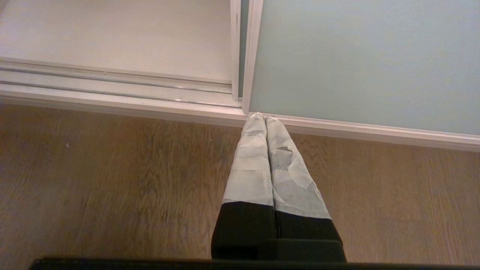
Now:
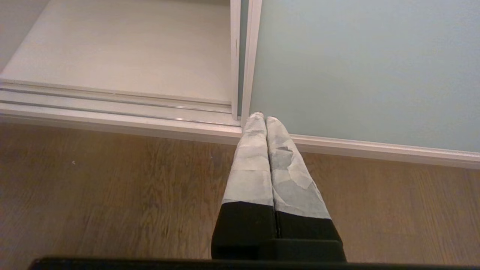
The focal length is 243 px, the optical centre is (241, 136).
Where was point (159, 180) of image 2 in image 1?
[157, 164]
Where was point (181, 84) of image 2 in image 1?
[178, 62]
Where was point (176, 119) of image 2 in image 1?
[173, 100]
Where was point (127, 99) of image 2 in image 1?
[120, 78]
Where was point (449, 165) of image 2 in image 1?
[460, 149]
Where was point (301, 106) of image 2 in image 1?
[308, 88]
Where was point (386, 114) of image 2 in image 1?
[400, 97]
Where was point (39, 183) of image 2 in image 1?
[33, 167]
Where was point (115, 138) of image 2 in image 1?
[110, 120]
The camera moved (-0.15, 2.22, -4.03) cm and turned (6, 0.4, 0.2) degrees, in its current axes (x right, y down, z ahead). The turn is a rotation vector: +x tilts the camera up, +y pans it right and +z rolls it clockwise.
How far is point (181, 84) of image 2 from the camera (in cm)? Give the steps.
Match in image 1: (178, 62)
Lens distortion: small
With the camera's turn undone = (178, 62) rotated by (-6, -0.4, -0.2) degrees = (178, 89)
Parallax in y = 89 − 84 = 5 px, too small to triangulate
Depth ≈ 77.9 cm
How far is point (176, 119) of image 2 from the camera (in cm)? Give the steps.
Match in image 1: (173, 100)
Lens distortion: small
With the camera's turn undone = (173, 100) rotated by (-6, -0.4, -0.2) degrees = (172, 126)
Parallax in y = 126 − 119 = 7 px, too small to triangulate
Depth ≈ 73.4 cm
